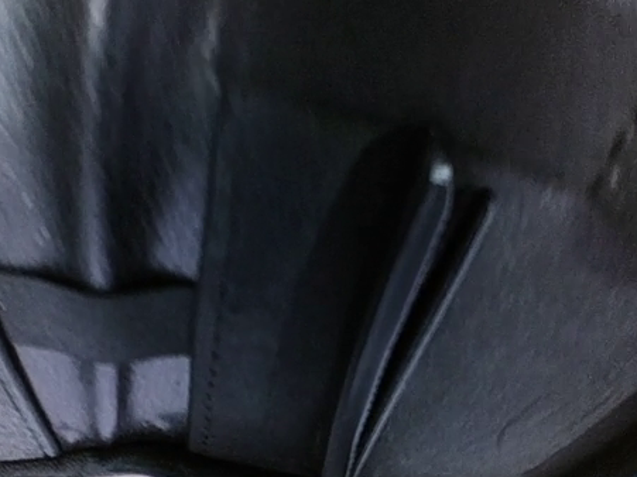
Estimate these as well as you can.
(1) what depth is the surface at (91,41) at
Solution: 3.7 cm.
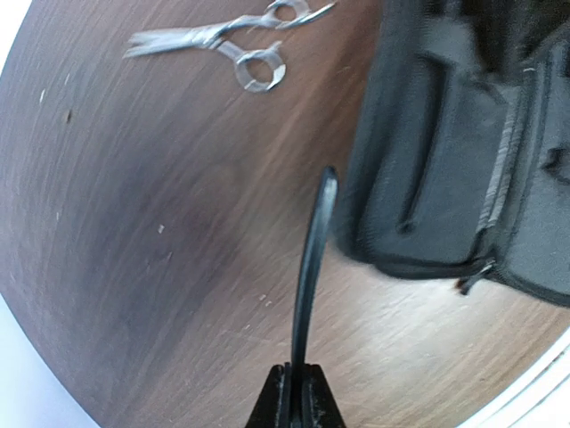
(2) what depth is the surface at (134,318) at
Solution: 24.2 cm.
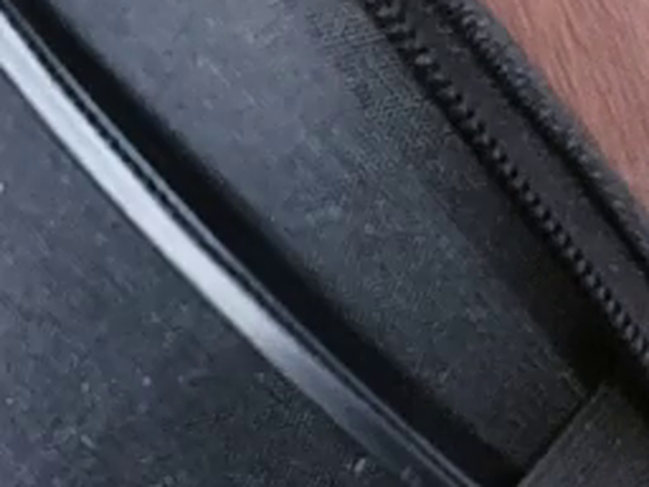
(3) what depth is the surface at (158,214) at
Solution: 9.3 cm.
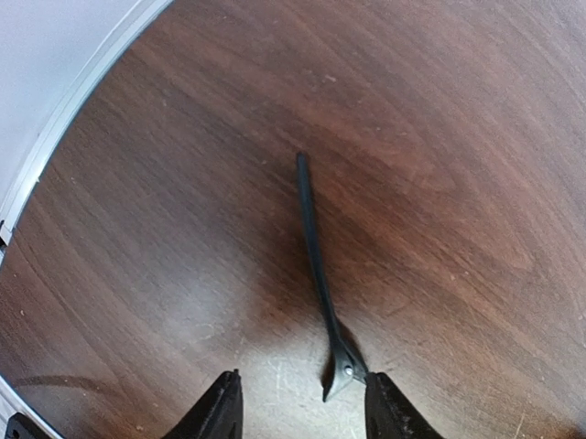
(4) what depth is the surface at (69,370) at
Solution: 13.1 cm.
